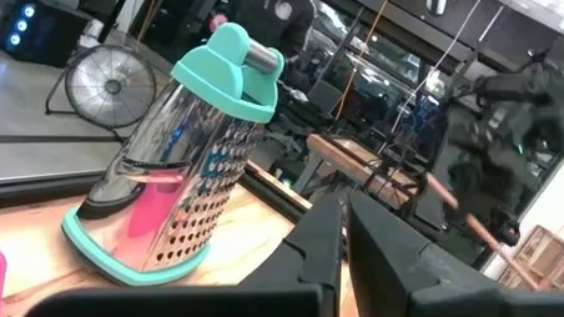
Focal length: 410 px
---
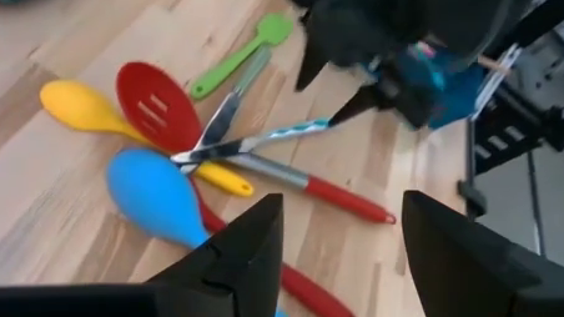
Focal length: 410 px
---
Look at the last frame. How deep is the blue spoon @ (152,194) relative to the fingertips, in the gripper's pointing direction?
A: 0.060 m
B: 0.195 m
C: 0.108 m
B
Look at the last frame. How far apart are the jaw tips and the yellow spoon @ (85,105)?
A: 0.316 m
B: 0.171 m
A
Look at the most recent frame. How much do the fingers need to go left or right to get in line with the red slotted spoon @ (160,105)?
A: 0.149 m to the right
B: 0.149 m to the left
B
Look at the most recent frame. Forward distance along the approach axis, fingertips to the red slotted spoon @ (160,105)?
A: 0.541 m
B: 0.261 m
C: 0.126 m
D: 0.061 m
B
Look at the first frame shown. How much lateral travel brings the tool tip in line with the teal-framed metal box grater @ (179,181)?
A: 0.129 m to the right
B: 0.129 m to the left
B
